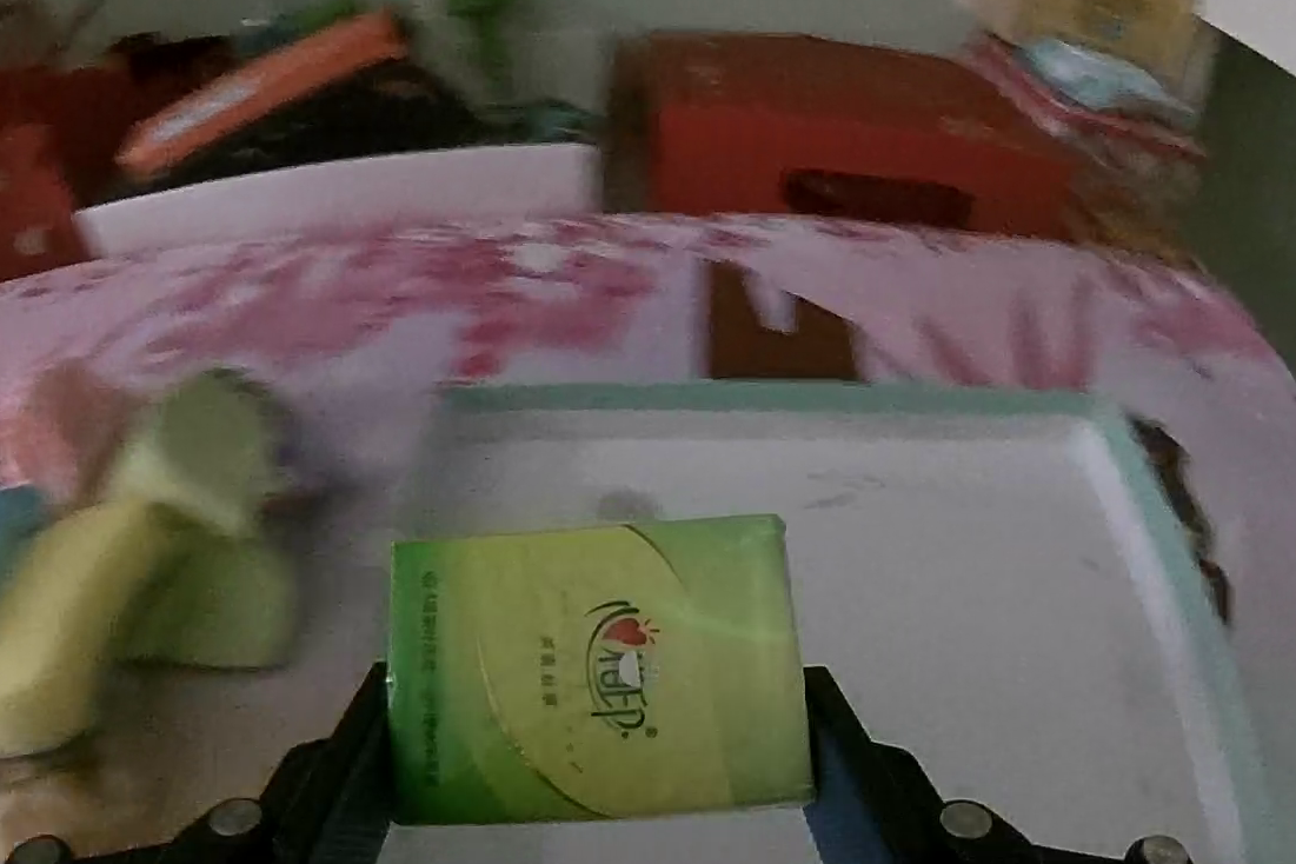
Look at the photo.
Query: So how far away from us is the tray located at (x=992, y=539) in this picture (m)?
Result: The camera is 0.252 m from the tray located at (x=992, y=539).
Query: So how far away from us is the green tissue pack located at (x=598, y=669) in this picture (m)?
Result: The camera is 0.101 m from the green tissue pack located at (x=598, y=669).
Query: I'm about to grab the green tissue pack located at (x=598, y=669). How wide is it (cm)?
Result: Best guess: 6.0 cm.
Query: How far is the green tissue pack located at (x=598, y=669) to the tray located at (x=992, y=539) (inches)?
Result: About 8.5 in.
